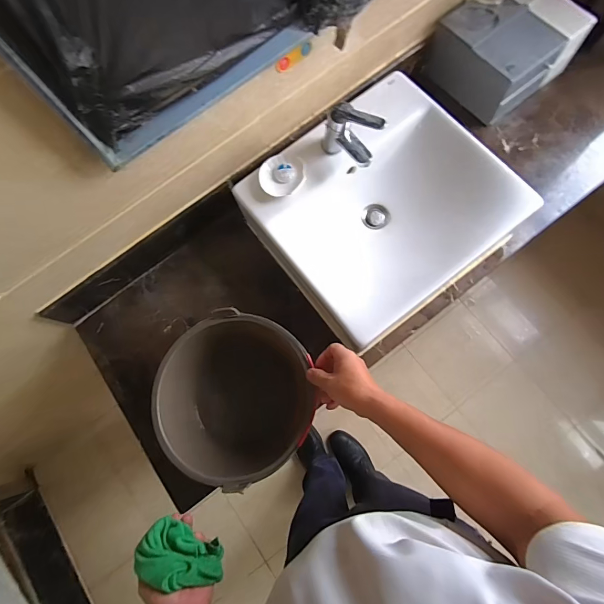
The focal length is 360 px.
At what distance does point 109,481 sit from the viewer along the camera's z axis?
1.47 metres

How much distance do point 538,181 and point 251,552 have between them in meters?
1.50

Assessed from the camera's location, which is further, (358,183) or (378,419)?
(358,183)

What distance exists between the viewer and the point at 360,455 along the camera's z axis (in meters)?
1.32

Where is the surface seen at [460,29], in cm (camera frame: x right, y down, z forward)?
(35.4, -60.9, 81.0)

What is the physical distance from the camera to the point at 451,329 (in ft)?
4.53

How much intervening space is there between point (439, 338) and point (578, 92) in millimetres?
835

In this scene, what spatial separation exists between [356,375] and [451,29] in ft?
2.66

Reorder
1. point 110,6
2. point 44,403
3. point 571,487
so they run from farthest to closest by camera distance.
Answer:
1. point 44,403
2. point 571,487
3. point 110,6

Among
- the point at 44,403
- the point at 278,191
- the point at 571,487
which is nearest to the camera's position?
the point at 278,191

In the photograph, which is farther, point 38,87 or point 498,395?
point 498,395

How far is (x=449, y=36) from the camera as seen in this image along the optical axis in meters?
0.83

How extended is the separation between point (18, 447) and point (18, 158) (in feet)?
4.36

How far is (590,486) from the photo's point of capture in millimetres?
1239

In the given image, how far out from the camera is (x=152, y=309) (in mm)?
850

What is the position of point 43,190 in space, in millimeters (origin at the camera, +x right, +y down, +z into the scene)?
(-419, -180, 589)

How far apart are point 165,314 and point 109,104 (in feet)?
1.52

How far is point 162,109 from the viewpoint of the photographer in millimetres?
560

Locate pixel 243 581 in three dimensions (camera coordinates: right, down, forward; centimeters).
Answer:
(-21.2, 101.1, 131.3)

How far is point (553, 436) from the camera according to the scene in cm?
126.2

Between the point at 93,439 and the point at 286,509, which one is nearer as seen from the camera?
the point at 286,509

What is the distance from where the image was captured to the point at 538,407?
1.29m

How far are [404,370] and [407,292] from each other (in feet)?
2.28
